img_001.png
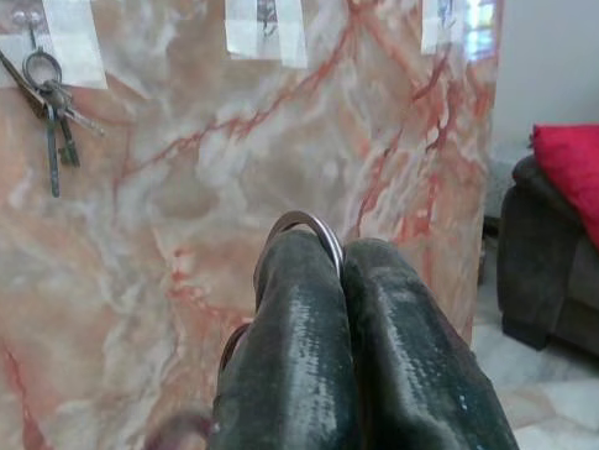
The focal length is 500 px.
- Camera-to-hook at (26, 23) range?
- 13 inches.
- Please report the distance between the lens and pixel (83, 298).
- 16 inches.
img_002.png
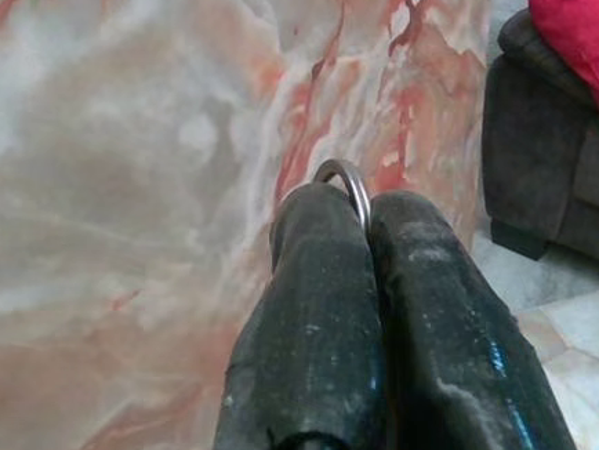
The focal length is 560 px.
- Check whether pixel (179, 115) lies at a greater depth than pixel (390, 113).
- No.
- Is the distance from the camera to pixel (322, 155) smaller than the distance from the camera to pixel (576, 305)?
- Yes.
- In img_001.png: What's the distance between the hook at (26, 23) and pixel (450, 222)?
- 25 inches.
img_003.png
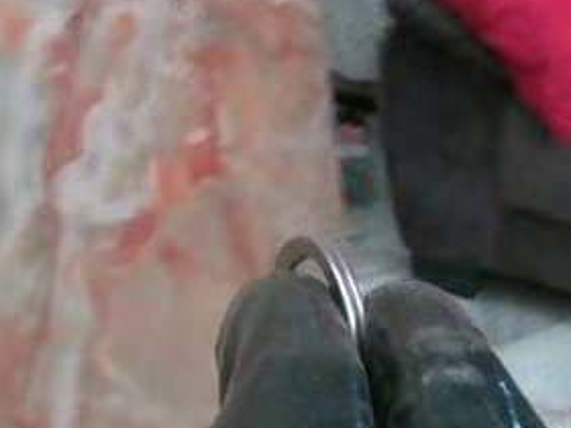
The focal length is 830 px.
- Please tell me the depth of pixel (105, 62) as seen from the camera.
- 19 inches.
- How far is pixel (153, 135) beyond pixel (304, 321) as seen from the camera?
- 18 inches.
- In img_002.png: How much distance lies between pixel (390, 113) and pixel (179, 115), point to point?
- 8 inches.
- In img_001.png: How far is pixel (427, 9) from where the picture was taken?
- 25 inches.
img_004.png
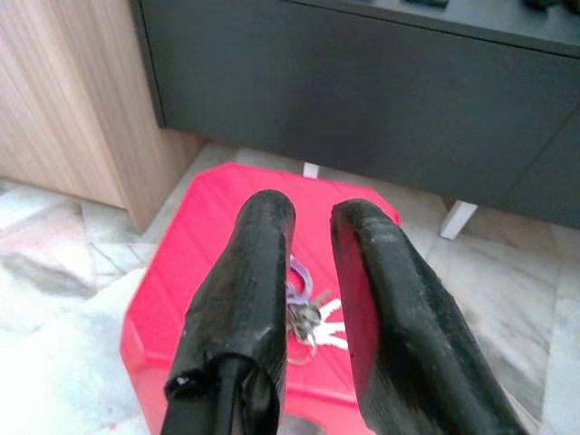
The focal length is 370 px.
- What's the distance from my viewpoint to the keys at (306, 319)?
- 13 inches.
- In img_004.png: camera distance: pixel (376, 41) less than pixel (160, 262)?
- No.
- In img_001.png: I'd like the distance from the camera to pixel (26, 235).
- 14 inches.
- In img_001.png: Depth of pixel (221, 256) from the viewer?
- 19 inches.
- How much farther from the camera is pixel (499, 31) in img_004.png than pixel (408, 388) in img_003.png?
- 19 inches.
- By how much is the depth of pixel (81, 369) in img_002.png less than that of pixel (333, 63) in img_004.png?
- 14 inches.
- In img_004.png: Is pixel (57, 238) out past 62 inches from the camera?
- No.
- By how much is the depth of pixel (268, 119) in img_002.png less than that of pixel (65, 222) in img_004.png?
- 24 inches.
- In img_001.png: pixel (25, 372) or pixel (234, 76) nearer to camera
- Pixel (25, 372).
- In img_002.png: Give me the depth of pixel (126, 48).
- 10 inches.
